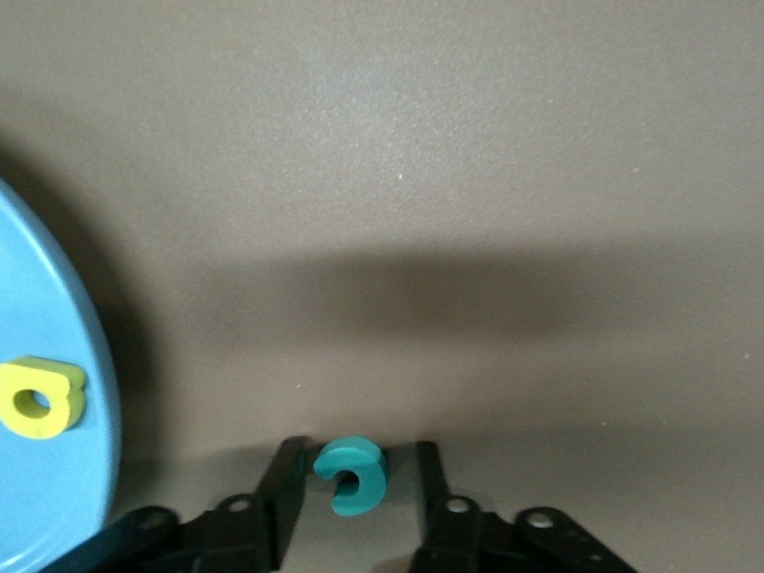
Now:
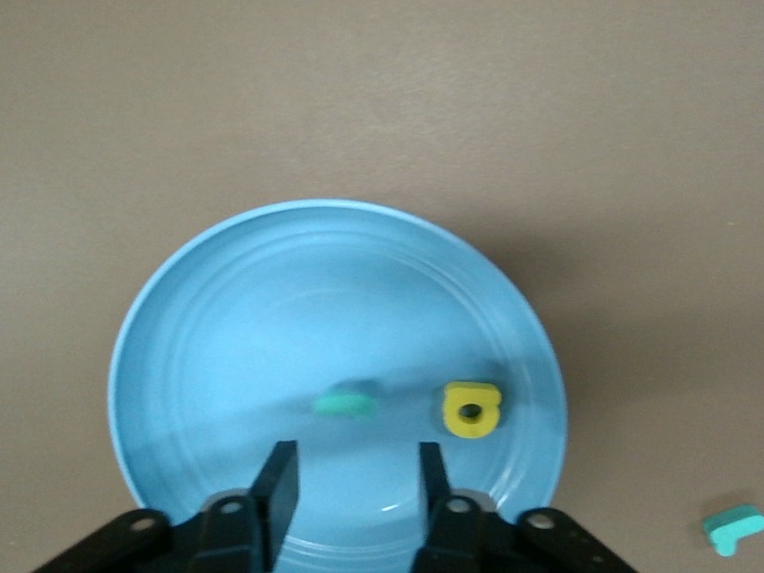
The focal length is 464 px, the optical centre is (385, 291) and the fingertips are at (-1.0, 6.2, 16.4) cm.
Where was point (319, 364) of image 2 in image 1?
out of view
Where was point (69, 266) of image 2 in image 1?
out of view
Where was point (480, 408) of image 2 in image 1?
[45, 397]
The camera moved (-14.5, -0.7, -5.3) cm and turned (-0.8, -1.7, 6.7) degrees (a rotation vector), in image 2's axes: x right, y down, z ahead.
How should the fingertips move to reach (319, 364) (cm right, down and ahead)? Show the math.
Same point in image 1: out of view, so can't triangulate
Depth by eye: about 21.5 cm
Right of the camera = (x - centre x) * depth / focal length = (319 - 385) * 21.5 / 464 = -3.1 cm
Down from the camera = (y - centre y) * depth / focal length = (364 - 291) * 21.5 / 464 = 3.4 cm
From the fingertips = (right, down, depth) - fingertips = (-3.1, 3.4, 21.5) - (-1.0, 6.2, 16.4) = (-2.1, -2.8, 5.1) cm
Would closing now pinch that exact spot? no
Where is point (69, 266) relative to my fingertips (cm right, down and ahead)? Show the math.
Same point in image 1: out of view, so can't triangulate
Depth by eye: about 21.9 cm
Right of the camera: about -15.1 cm
Down from the camera: about -1.2 cm
From the fingertips = (right, down, depth) - fingertips = (-15.1, -1.2, 21.9) - (-1.0, 6.2, 16.4) = (-14.1, -7.4, 5.5) cm
Would closing now pinch that exact spot? no
